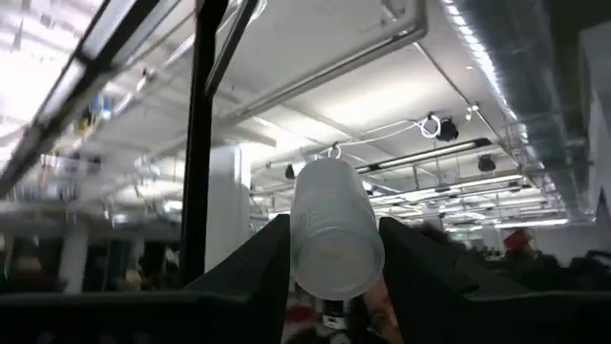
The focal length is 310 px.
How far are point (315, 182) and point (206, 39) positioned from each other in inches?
20.05

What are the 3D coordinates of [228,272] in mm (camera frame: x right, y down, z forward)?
(-17, 21, 66)

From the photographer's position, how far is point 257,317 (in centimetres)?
6.0

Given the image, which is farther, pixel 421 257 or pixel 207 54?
pixel 207 54

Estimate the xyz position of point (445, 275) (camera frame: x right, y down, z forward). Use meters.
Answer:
(0.029, 0.021, 0.065)

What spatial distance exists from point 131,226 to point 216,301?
407.2 centimetres

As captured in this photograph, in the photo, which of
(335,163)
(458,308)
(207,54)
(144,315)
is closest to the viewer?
(144,315)

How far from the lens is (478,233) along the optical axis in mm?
3283

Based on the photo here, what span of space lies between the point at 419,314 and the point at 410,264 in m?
0.012

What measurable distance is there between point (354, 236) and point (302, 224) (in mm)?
18

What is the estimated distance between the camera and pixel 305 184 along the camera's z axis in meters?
0.127

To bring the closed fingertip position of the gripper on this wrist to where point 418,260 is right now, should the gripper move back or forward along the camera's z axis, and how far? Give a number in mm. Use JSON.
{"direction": "back", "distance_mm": 35}

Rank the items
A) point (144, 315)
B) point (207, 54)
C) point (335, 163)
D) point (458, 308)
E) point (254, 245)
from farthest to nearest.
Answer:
point (207, 54)
point (335, 163)
point (254, 245)
point (458, 308)
point (144, 315)

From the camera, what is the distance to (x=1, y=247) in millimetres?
3173

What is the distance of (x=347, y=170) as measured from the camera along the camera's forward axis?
141mm

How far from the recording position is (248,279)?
6.3 centimetres

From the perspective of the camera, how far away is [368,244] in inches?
3.78

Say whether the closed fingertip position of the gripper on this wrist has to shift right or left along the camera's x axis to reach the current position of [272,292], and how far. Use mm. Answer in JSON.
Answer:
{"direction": "left", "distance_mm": 18}

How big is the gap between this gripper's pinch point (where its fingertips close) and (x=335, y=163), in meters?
0.042

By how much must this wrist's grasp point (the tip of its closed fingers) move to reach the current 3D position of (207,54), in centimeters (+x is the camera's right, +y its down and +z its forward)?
(-18.4, -22.6, 42.2)

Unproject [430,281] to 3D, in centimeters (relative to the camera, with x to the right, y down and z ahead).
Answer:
(2.7, 2.4, 6.9)

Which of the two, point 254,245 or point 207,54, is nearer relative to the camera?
point 254,245

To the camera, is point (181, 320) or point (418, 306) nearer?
point (181, 320)

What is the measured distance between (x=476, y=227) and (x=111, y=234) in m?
4.052

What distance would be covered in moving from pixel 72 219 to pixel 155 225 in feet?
2.995

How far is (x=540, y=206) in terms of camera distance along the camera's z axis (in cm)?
307.1

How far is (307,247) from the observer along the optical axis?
0.096 meters
